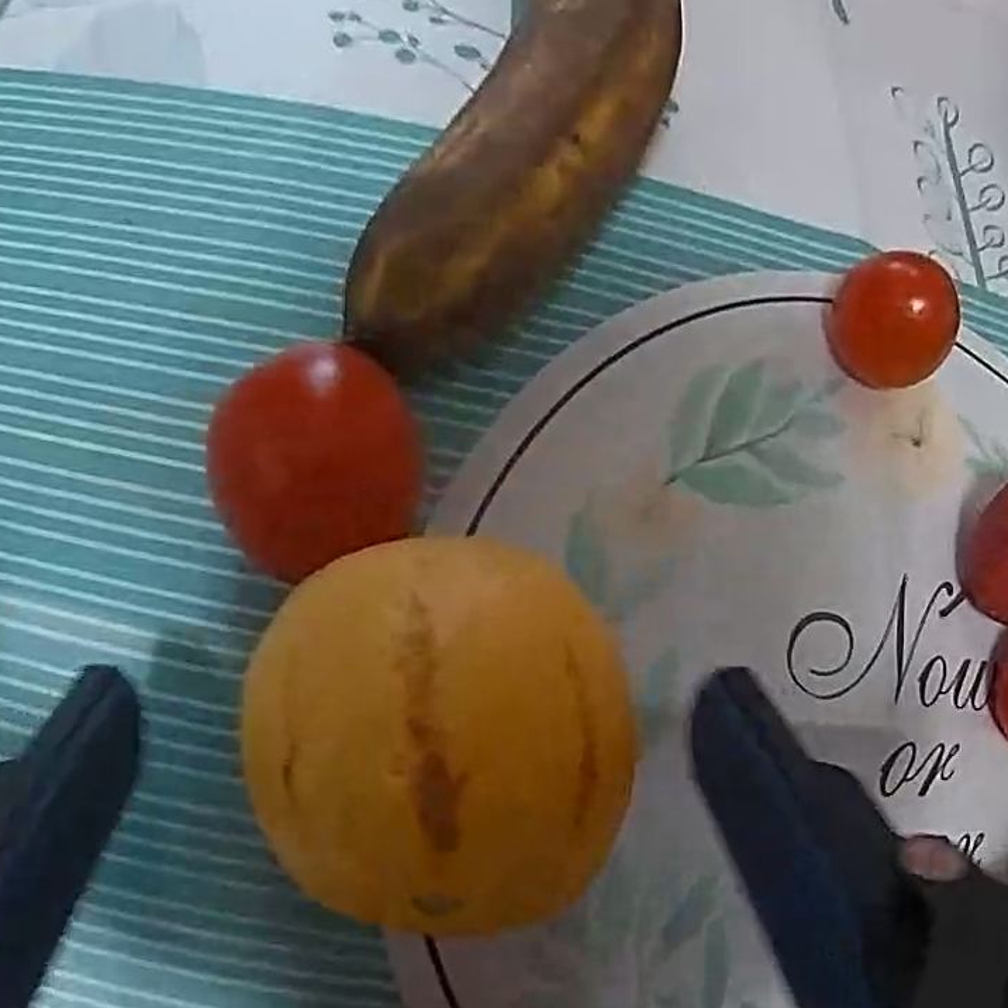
[request] Suppose someone stood far beyond both objects, looking straight back toward the camera. Which would be farther from them, the round yellow striped fruit @ (438,729) or the brown banana?
[reply] the round yellow striped fruit
[request] If the round yellow striped fruit @ (438,729) is ranked as less distant from the camera than the brown banana, is that ranking correct or wrong?
[reply] correct
